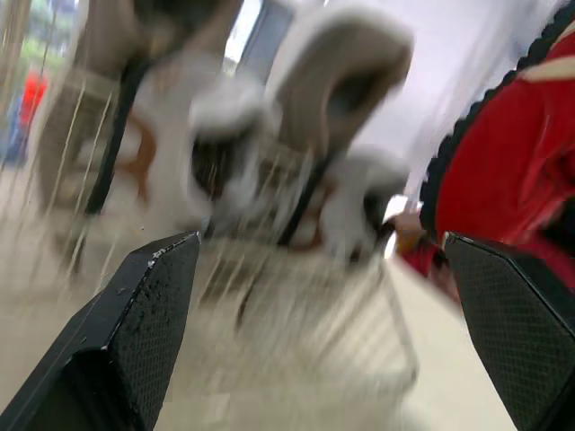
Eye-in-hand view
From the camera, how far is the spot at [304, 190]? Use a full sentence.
The camera is separated from the spot at [304, 190] by 24.2 centimetres.
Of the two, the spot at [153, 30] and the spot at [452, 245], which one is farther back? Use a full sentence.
In terms of distance to the camera, between the spot at [153, 30] and the spot at [452, 245] the larger belongs to the spot at [153, 30].
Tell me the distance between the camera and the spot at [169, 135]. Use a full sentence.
From where the picture was taken, the spot at [169, 135] is about 14.8 centimetres away.
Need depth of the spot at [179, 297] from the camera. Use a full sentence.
The estimated depth of the spot at [179, 297] from the camera is 8.4 centimetres.
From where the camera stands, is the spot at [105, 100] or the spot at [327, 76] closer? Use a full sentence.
Looking at the spot at [105, 100] and the spot at [327, 76], the camera sits closer to the spot at [105, 100].
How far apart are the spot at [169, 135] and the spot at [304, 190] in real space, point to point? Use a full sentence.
Going straight from the spot at [169, 135] to the spot at [304, 190] covers 11.3 centimetres.
